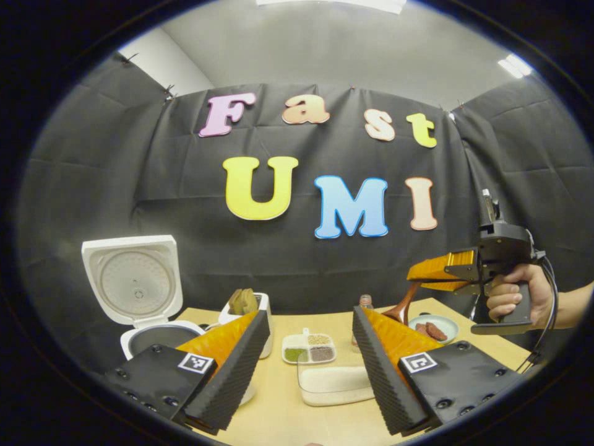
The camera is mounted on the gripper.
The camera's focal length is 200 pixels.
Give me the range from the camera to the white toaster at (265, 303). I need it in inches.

Roughly 24 in from the viewpoint.

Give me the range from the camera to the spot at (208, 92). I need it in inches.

Roughly 35 in from the viewpoint.

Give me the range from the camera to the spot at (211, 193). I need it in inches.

Roughly 35 in from the viewpoint.

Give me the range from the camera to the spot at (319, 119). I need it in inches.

Roughly 36 in from the viewpoint.

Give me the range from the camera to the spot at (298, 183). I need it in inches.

Roughly 36 in from the viewpoint.

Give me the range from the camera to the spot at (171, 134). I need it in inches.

Roughly 34 in from the viewpoint.

